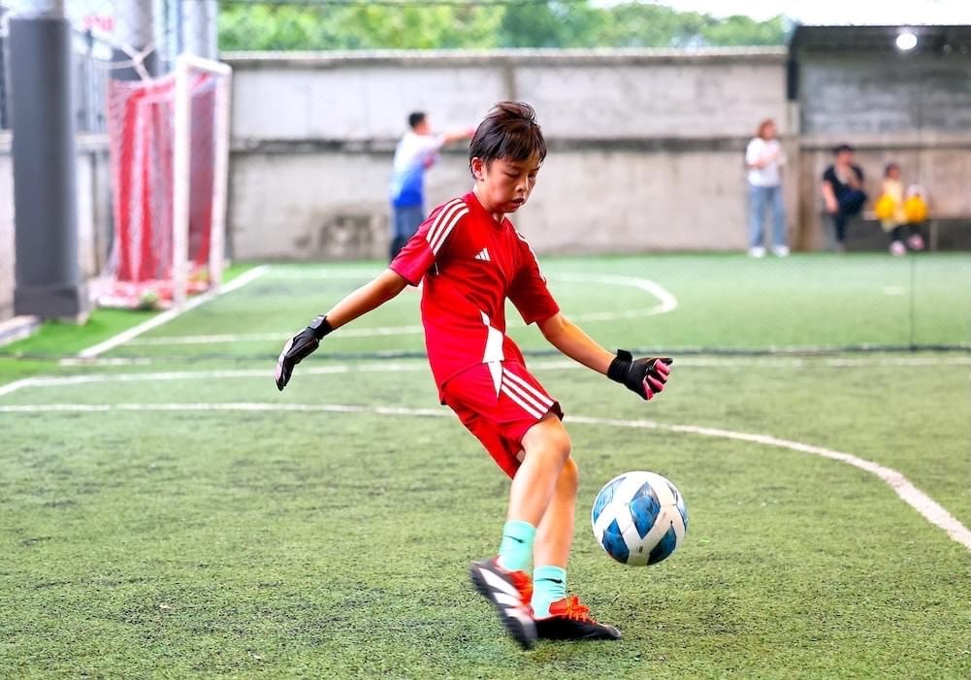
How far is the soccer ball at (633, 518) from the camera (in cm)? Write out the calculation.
Opposite edges: (591, 518), (687, 518)
Physical span ≈ 27.6 cm
Span in pixels = 687 − 591 = 96 px
Focal length ≈ 1460 px
Distance from the camera = focal length × physical span / span in pixels = 1460 × 27.6 / 96 = 419.8 cm
